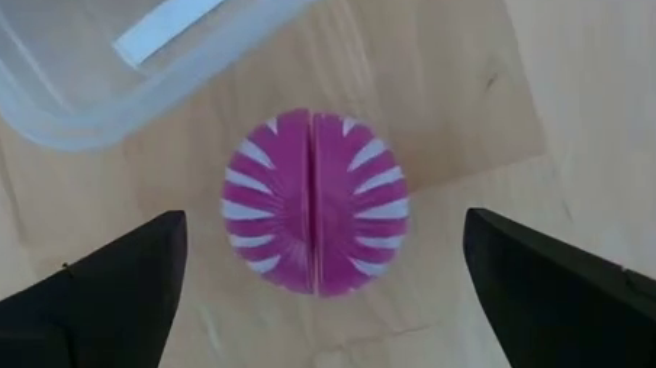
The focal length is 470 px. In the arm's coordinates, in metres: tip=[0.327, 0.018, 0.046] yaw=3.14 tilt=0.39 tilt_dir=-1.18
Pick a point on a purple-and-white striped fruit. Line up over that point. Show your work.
Purple-and-white striped fruit: pixel (314, 203)
Where the gripper would land: (327, 220)
Offset right in the image ≈ -0.004 m
Offset up in the image ≈ 0.005 m
Image right, in the arm's axes = (cos(yaw), sin(yaw)) = (cos(3.14), sin(3.14)) = (-1.000, 0.002)
Image up, in the arm's axes = (-sin(yaw), cos(yaw)) = (-0.002, -1.000)
Move = offset right × image right + offset up × image up = -0.004 × (-1.000, 0.002) + 0.005 × (-0.002, -1.000) = (0.004, -0.005) m
New position = tip + move = (0.327, 0.018) + (0.004, -0.005) = (0.331, 0.013) m
Length of the move = √(0.004² + (-0.005)²) = 0.006 m
Lined up already (within 0.02 m)? 0.006 < 0.02, so yes
